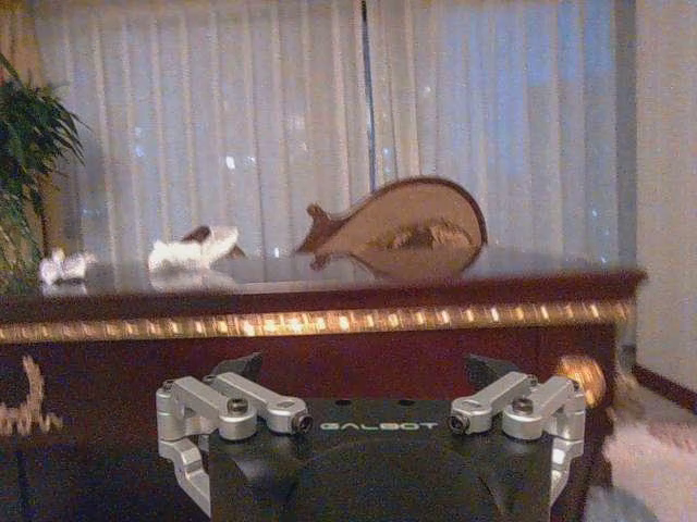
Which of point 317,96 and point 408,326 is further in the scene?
point 317,96

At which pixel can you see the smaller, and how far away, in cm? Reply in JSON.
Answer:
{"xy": [62, 268], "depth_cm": 51.5}

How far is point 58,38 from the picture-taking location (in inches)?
106.15

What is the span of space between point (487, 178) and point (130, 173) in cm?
228.2

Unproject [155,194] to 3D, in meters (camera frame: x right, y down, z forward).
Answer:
(-1.220, -0.452, 2.747)

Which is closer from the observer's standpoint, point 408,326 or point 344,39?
point 408,326

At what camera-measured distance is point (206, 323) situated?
1.287 ft

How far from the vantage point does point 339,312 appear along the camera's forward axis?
38.5cm

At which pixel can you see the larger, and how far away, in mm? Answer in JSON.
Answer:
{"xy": [194, 251], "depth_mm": 637}

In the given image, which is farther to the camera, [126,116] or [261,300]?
[126,116]

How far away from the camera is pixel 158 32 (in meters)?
2.667

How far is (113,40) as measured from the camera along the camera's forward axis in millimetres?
2684

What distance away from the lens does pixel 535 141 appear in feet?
8.616

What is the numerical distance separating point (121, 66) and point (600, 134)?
303.4 centimetres

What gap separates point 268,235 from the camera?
2745mm

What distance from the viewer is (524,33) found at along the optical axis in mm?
2609

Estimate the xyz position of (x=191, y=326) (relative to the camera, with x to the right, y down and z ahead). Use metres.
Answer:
(-0.141, 0.058, 0.394)

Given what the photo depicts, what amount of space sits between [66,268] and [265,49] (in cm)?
252.1

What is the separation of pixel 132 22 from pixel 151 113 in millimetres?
581
